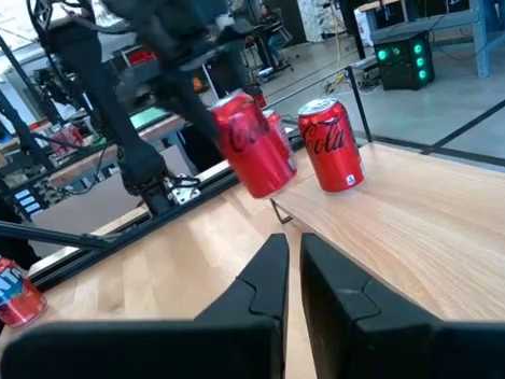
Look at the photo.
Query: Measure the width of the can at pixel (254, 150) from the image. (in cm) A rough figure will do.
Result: About 6 centimeters
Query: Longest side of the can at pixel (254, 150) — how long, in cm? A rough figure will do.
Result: About 12 centimeters
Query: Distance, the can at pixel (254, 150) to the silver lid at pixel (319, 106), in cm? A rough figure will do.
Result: About 12 centimeters
